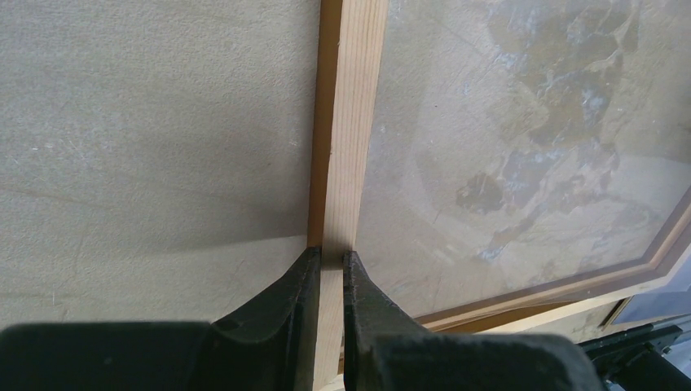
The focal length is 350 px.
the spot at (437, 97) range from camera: 14.8 cm.
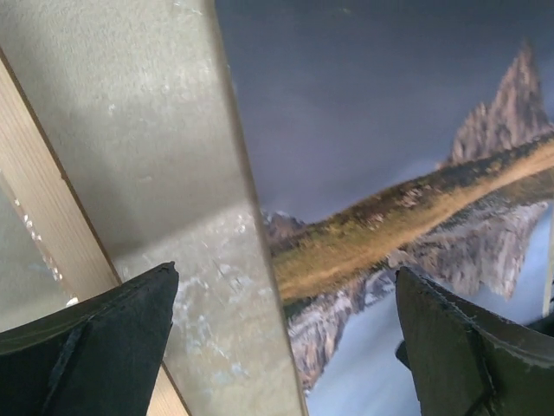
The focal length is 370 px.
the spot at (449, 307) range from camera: 9.5 cm.
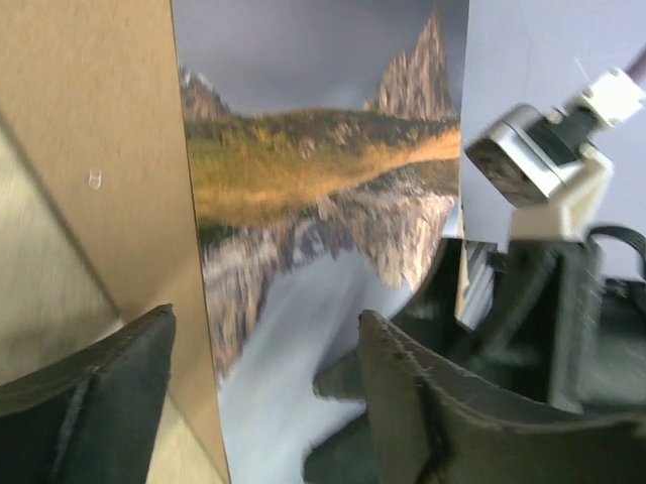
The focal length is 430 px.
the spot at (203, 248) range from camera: 17.3 cm.
